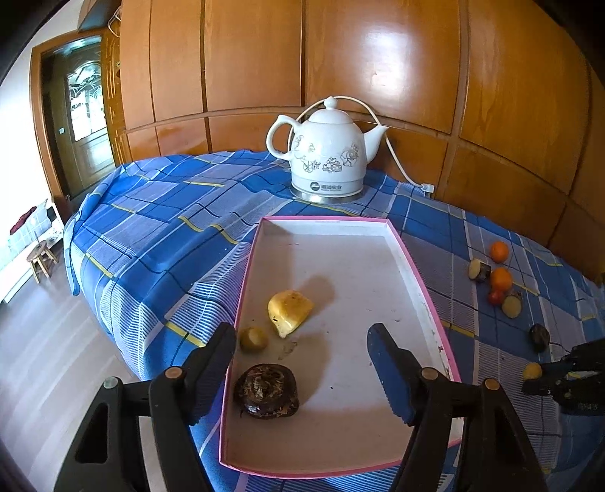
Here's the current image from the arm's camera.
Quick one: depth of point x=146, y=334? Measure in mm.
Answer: Estimated at 195mm.
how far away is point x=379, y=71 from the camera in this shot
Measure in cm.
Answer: Roughly 36.4cm.
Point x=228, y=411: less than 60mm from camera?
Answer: no
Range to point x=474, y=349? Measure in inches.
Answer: Close to 7.5in.
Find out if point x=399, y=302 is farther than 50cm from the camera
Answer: no
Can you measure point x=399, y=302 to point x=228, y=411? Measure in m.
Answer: The distance is about 0.201m.
